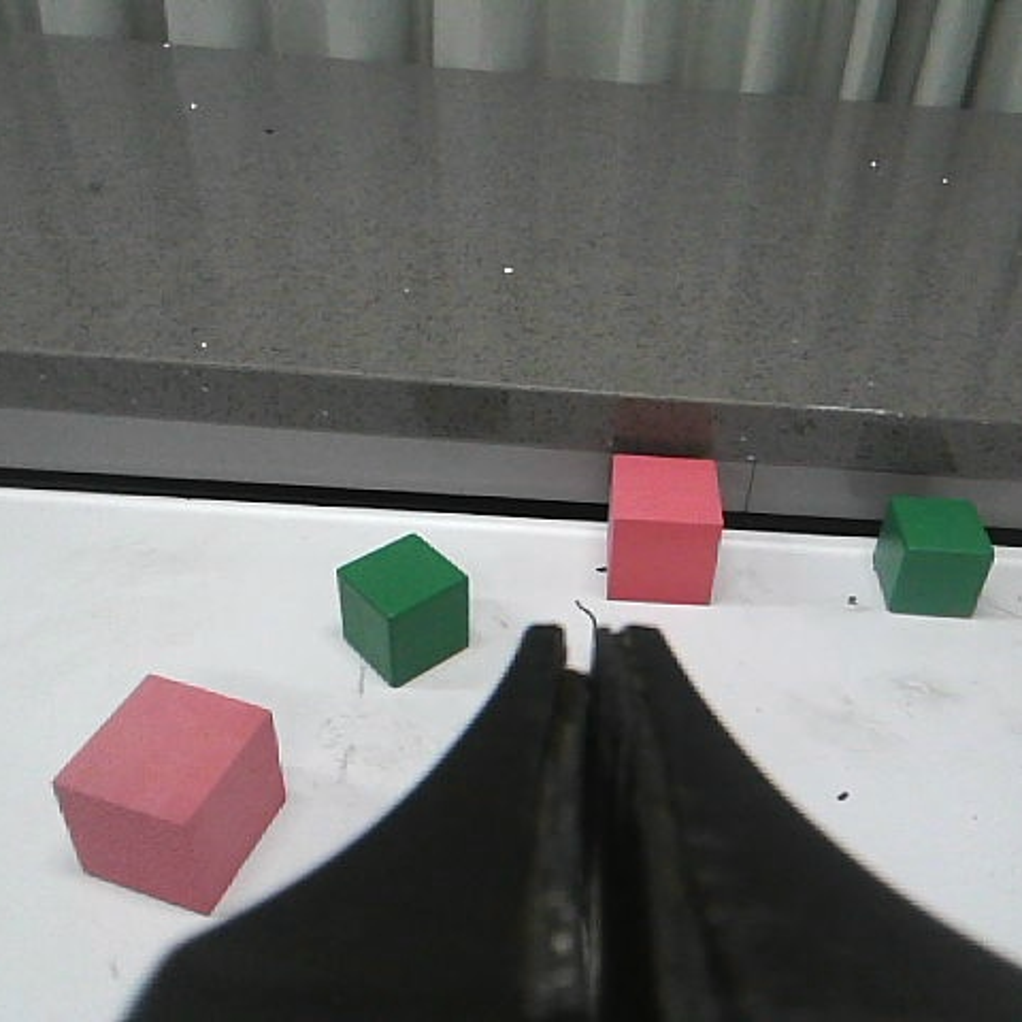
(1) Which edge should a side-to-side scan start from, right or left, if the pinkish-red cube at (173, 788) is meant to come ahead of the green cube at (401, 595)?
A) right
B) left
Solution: B
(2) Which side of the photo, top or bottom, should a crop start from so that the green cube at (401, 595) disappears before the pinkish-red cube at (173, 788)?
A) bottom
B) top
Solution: B
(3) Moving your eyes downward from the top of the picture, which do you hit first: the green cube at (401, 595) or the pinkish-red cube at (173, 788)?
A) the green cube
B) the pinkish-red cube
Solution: A
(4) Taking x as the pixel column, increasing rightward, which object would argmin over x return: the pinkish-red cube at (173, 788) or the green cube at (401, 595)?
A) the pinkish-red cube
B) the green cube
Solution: A
